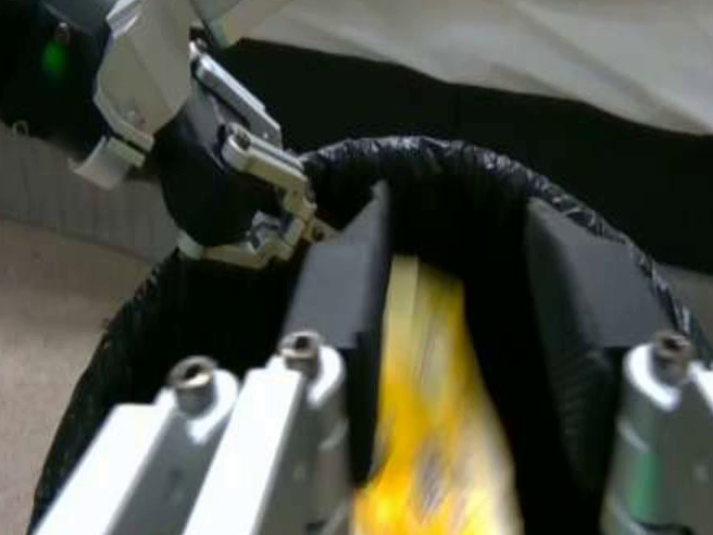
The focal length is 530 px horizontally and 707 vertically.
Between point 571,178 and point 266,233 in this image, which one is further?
point 571,178

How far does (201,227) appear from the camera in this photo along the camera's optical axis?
0.719ft

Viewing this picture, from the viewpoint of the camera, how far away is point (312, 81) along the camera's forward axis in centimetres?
59.5

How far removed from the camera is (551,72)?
20.55 inches

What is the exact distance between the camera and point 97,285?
76.4 centimetres

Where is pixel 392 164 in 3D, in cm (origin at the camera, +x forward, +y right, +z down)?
(21.2, 1.6, -3.1)

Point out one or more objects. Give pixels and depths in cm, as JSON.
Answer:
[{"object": "bin", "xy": [443, 160], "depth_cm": 19.9}]

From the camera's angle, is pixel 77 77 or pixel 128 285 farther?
pixel 128 285

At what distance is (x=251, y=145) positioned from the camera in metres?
0.22

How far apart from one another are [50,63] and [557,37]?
0.46 m

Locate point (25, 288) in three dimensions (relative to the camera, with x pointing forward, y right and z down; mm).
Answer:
(744, -427, 20)

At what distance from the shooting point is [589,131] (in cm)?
54.1

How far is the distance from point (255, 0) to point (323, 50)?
0.37 m

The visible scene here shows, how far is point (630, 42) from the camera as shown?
1.610ft

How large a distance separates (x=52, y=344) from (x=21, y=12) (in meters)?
0.54

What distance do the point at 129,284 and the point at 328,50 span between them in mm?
401

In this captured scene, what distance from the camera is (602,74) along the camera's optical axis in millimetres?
508

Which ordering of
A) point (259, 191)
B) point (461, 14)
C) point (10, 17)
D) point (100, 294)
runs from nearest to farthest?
point (10, 17) < point (259, 191) < point (461, 14) < point (100, 294)
